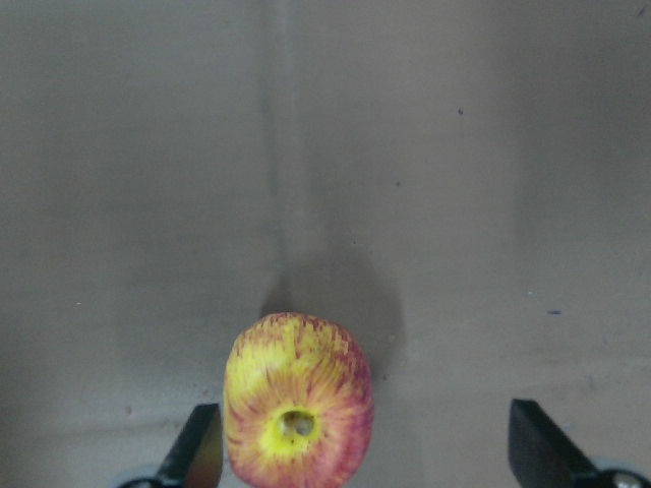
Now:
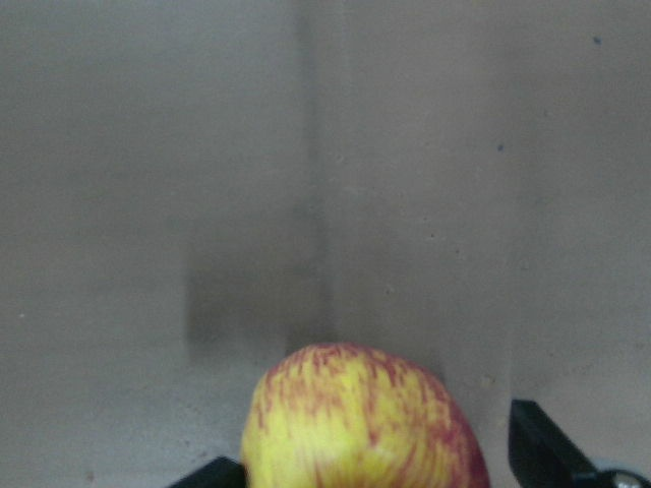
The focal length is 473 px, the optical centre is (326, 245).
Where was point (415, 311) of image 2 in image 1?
[344, 293]
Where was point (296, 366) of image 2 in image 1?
[260, 324]
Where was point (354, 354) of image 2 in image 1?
[294, 315]
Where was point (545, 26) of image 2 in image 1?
[426, 102]
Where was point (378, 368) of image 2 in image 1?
[308, 322]
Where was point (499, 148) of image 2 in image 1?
[397, 184]
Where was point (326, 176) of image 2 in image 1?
[283, 204]
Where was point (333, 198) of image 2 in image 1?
[288, 219]
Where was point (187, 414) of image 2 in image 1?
[194, 365]
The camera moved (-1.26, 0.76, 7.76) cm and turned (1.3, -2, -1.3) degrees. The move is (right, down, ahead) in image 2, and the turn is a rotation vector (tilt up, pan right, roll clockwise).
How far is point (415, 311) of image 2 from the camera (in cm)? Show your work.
Match in image 1: (344, 293)
Lens distortion: small
Without the rotation = (344, 293) rotated by (-1.3, 2, 1.3) degrees = (359, 305)
Disparity in x = 359 − 415 = -56 px
Pixels from centre = 359 − 326 = 33 px
Depth = (focal length × move right − pixels from centre × move ahead) ÷ disparity = (473 × (-1.26) − 33 × 7.76) ÷ (-56) = (-595.98 − 256.08) ÷ (-56) = -852.06 ÷ (-56) = 15.2 cm
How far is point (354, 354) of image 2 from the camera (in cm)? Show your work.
Match in image 1: (294, 315)
Lens distortion: small
Without the rotation = (294, 315) rotated by (-1.3, 2, 1.3) degrees = (309, 325)
Disparity in x = 309 − 354 = -45 px
Pixels from centre = 309 − 326 = -17 px
Depth = (focal length × move right − pixels from centre × move ahead) ÷ disparity = (473 × (-1.26) − (-17) × 7.76) ÷ (-45) = (-595.98 − (-131.92)) ÷ (-45) = -464.06 ÷ (-45) = 10.3 cm
